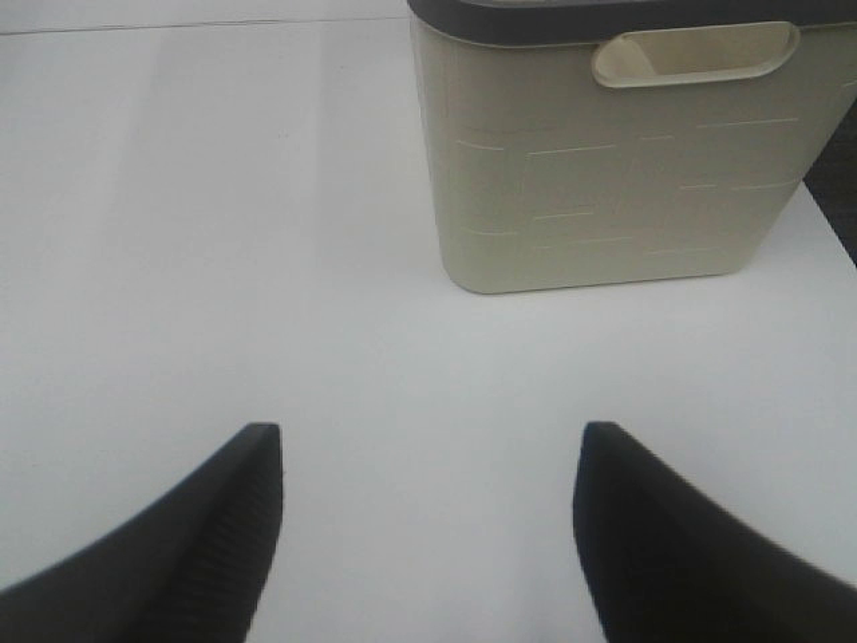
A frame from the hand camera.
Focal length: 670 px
Prompt: Give the straight-line distance between the beige bin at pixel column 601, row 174 and the tool tip. Roughly is fine.
Response: About 29 cm from the beige bin.

